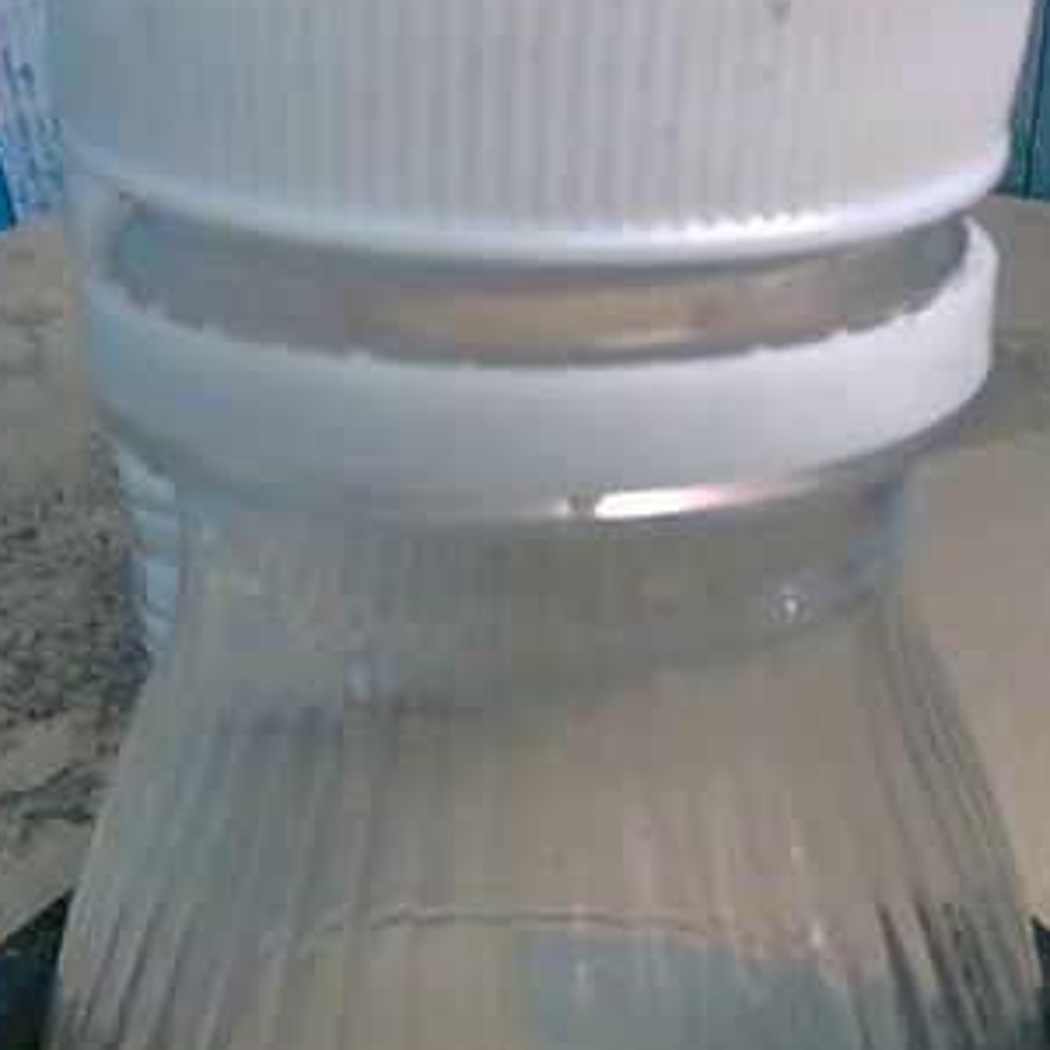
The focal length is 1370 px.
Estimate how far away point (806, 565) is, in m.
0.068
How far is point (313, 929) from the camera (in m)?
0.066
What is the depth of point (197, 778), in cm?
7.1
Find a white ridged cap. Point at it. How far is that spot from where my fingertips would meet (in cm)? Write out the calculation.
Where the fingertips would meet: at (526, 959), depth: about 9.5 cm
White ridged cap: at (516, 29), depth: about 5.2 cm
Ahead = object depth - fingertip depth = 5.2 - 9.5 = -4.3 cm
Right of the fingertips: about -0.1 cm
Down from the fingertips: about -5.1 cm
Straight-line distance = sqrt(ahead^2 + right^2 + down^2) = sqrt((-4.3)^2 + (-0.1)^2 + (-5.1)^2) = 6.7 cm
